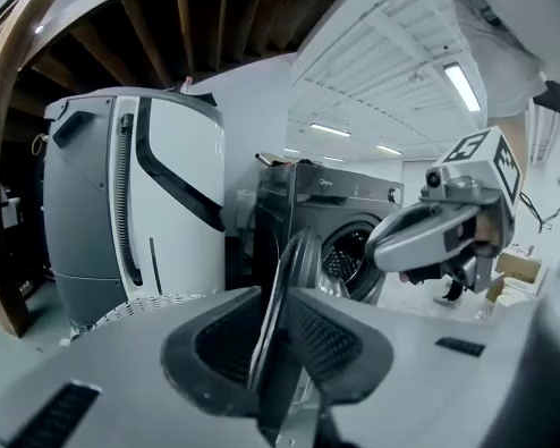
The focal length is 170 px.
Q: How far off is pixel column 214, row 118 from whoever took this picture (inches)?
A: 19.5 in.
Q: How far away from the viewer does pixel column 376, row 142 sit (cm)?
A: 457.5 cm.
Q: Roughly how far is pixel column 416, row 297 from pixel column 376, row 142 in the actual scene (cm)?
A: 467.5 cm.
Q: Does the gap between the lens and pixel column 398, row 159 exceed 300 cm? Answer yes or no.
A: Yes.
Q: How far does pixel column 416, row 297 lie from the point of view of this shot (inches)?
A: 66.6 in.
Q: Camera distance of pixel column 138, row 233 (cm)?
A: 40.6 cm.
